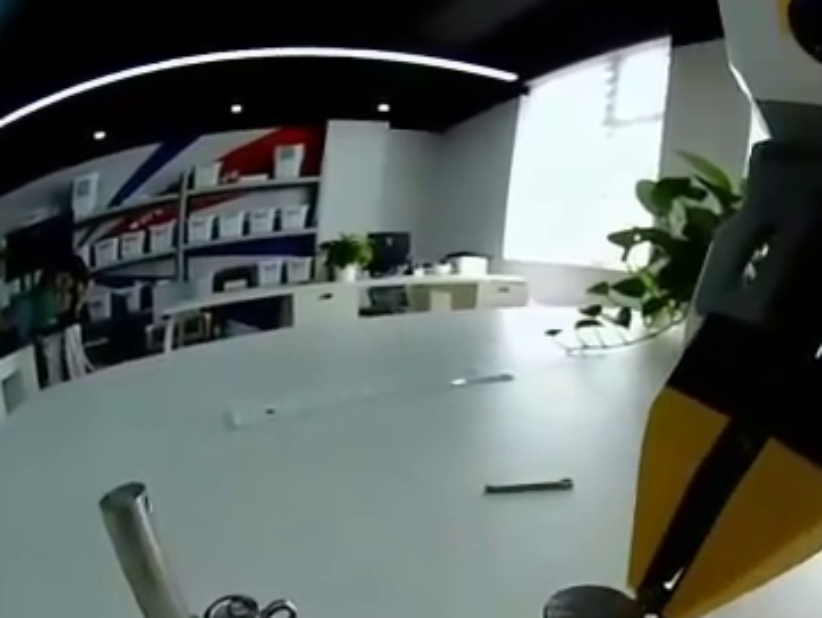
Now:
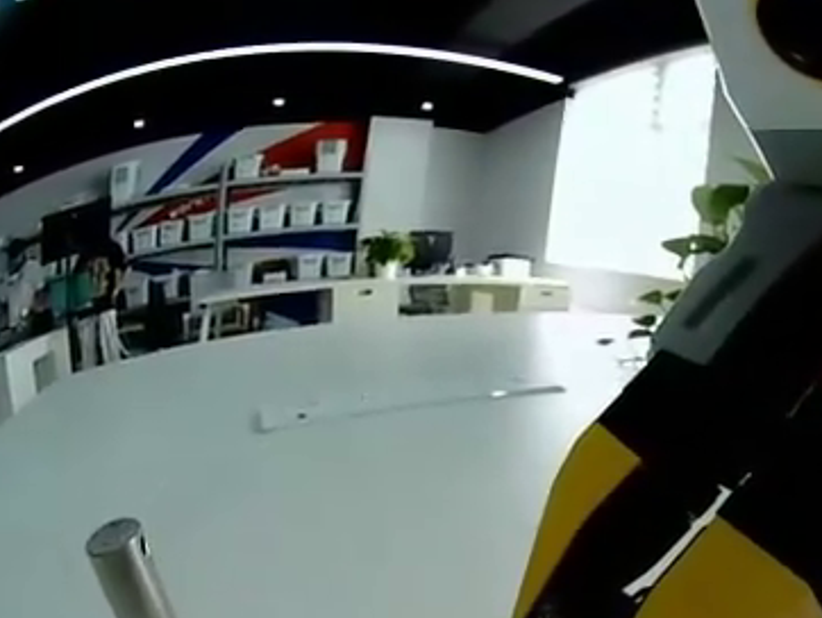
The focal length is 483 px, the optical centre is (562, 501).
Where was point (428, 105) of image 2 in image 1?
[384, 107]
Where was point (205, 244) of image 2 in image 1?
[166, 254]
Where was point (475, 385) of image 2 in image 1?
[436, 376]
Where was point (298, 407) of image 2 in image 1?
[267, 404]
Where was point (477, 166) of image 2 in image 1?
[433, 167]
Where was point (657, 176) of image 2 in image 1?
[609, 170]
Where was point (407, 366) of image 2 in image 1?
[367, 363]
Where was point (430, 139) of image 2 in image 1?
[386, 141]
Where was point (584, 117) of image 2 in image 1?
[539, 114]
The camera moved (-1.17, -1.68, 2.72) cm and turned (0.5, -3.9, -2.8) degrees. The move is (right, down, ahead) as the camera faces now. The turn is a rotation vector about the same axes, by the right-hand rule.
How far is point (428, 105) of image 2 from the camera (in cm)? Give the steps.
In image 1: (384, 107)
Lens distortion: too large to triangulate
Depth ≈ 387.5 cm
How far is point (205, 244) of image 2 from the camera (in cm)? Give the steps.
In image 1: (166, 254)
Lens distortion: too large to triangulate
Depth ≈ 314.4 cm
